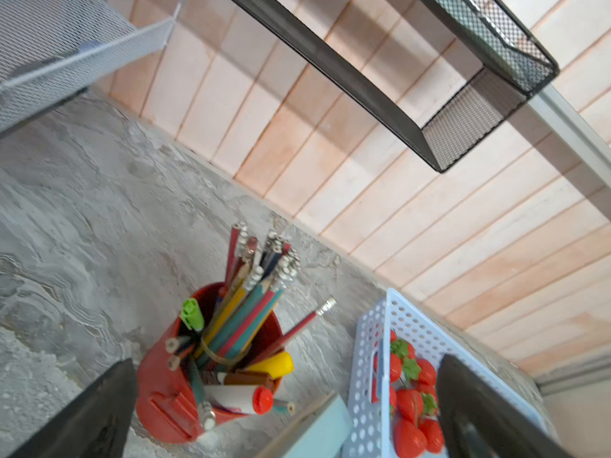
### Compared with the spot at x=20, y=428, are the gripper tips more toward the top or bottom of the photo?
top

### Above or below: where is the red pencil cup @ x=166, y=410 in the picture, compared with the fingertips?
below

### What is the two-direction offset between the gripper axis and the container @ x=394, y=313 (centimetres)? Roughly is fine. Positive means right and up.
(16, -26)

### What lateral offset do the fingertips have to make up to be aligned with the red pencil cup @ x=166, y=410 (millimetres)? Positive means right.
-87

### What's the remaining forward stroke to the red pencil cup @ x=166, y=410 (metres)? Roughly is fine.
0.07

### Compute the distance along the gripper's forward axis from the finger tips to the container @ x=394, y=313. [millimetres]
268

